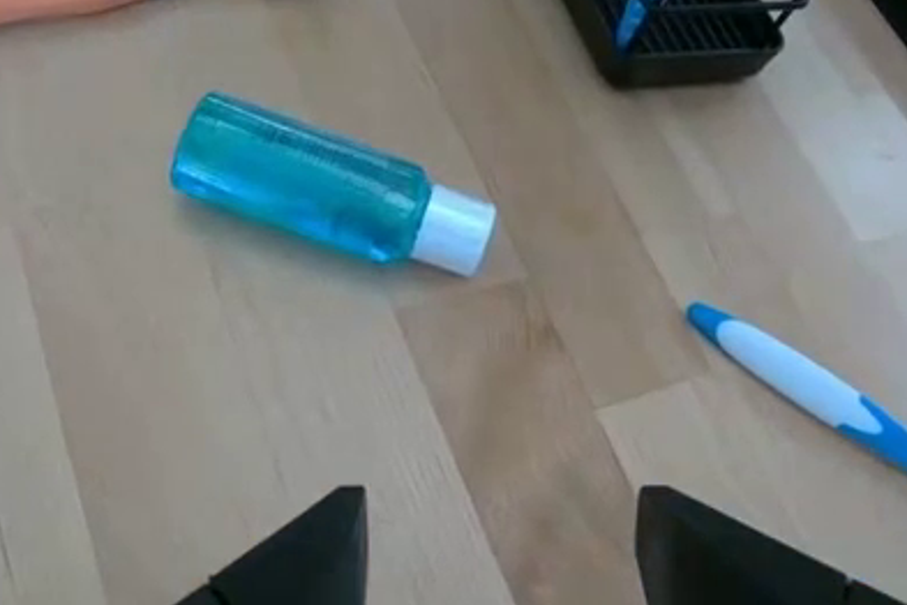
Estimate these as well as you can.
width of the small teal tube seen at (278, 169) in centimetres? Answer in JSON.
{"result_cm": 3.1}
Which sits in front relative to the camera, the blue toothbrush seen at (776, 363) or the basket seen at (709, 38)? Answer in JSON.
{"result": "blue toothbrush"}
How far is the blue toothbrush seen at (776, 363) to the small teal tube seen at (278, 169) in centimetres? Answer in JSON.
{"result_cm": 16.5}
